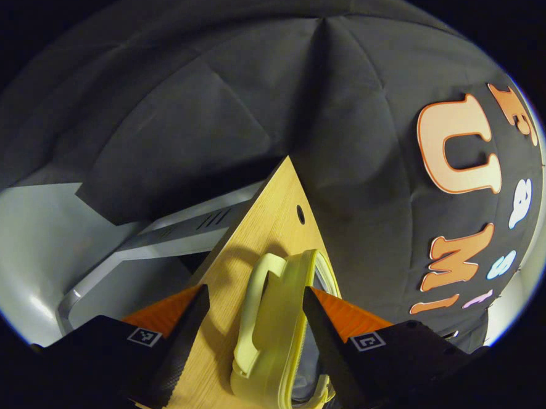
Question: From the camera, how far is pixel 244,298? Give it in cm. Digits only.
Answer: 17.9

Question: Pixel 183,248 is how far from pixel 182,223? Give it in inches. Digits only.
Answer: 4.6

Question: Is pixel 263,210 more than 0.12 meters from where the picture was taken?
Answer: Yes

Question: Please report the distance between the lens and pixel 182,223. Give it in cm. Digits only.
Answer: 49.9

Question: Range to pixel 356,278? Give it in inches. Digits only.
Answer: 28.3

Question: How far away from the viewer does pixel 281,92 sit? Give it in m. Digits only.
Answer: 0.447

